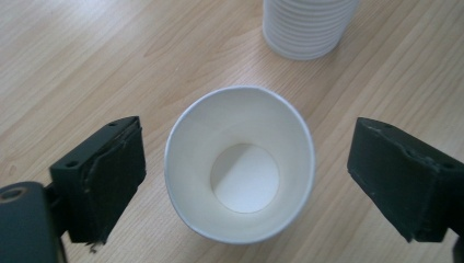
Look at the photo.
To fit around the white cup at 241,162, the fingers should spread 6.9cm.
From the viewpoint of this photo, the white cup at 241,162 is 18.9cm away.
